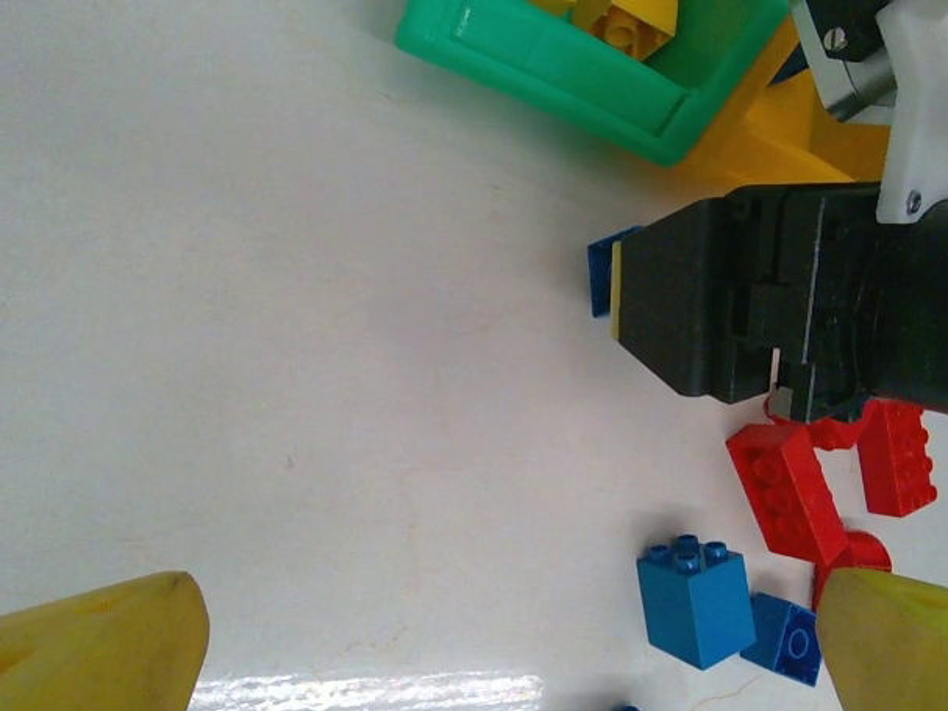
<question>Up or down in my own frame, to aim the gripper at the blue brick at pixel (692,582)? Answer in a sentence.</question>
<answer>In the end effector's frame, pointing straight at the blue brick at pixel (692,582) requires the gripper to move down.</answer>
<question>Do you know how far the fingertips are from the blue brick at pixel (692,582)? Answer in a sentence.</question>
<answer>The separation between the fingertips and the blue brick at pixel (692,582) measures 170 mm.</answer>
